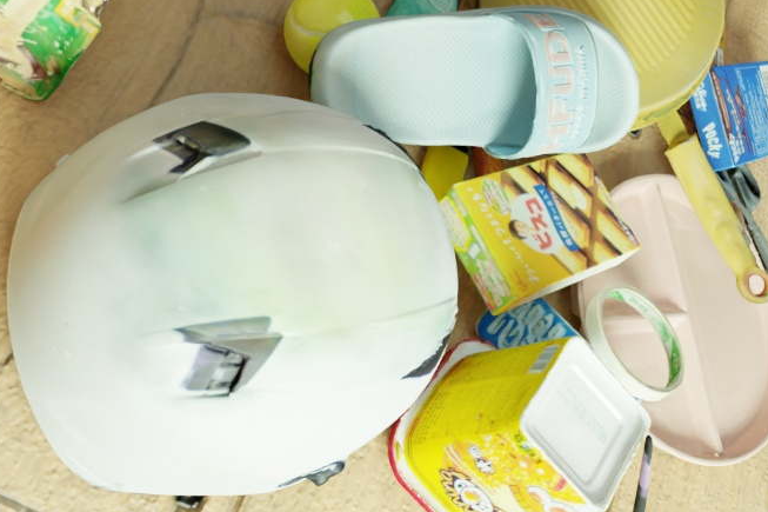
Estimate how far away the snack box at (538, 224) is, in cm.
74.7
